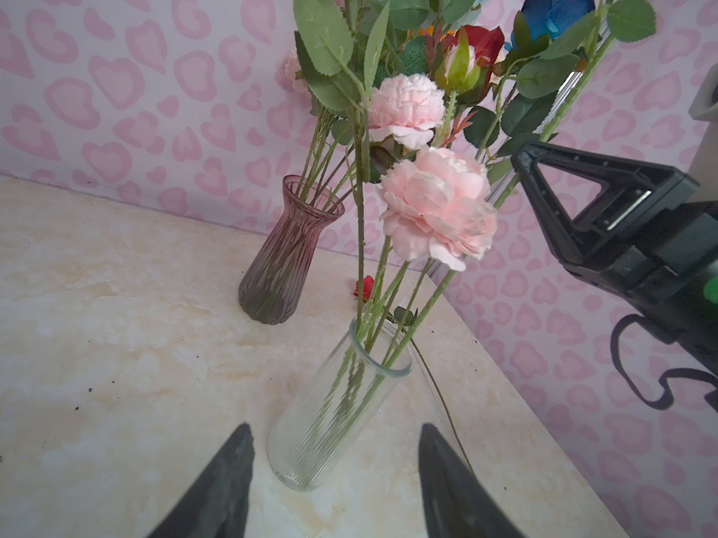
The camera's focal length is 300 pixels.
Does the pink bloom seen at (x=435, y=205) lie farther from the camera than the point at (x=590, y=314)?
(A) Yes
(B) No
(B) No
What's the distance to the point at (x=562, y=302) from the camera position?
(A) 773 millimeters
(B) 1988 millimeters
(C) 1239 millimeters
(D) 3188 millimeters
(A) 773 millimeters
How far apart are the pink bloom seen at (x=435, y=205) and the point at (x=206, y=71) in real space, point to point?
(A) 1158 millimeters
(B) 531 millimeters
(B) 531 millimeters
Depth to the point at (x=633, y=137), please.
(A) 1201 millimeters
(B) 711 millimeters
(C) 249 millimeters
(D) 421 millimeters
(B) 711 millimeters
What's the depth of the point at (x=361, y=140) in this frame?
(A) 201 millimeters
(B) 355 millimeters
(C) 628 millimeters
(D) 1112 millimeters
(A) 201 millimeters
